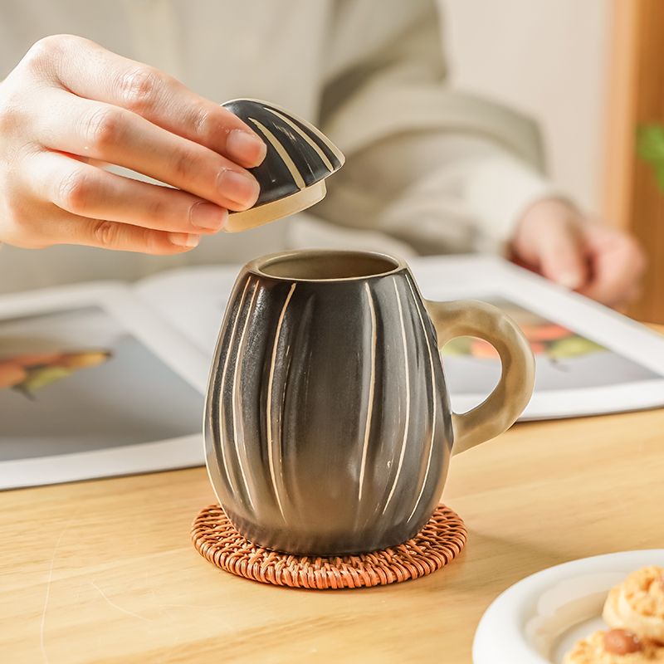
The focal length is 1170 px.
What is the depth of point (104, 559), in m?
0.444
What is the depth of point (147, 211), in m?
0.423
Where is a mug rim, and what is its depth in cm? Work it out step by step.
Pixel: (326, 252)
Endpoints: (245, 266), (406, 264)
Span in pixels = √((406 − 245)² + (266 − 264)²) = 161 px
True span ≈ 6.1 cm
Depth = focal length × true span / span in pixels = 1170 × 6.1 / 161 = 44.3 cm
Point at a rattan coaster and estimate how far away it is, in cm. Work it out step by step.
Pixel: (336, 567)
Endpoints: (197, 549), (456, 554)
Span in pixels = √((456 − 197)² + (554 − 549)²) = 259 px
True span ≈ 9.5 cm
Depth = focal length × true span / span in pixels = 1170 × 9.5 / 259 = 42.9 cm
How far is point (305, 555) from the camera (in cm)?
43.0
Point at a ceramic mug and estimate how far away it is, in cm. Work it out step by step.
Pixel: (344, 400)
Endpoints: (236, 527), (461, 300)
Span in pixels = √((461 − 236)² + (527 − 300)²) = 320 px
True span ≈ 11.3 cm
Depth = focal length × true span / span in pixels = 1170 × 11.3 / 320 = 41.3 cm
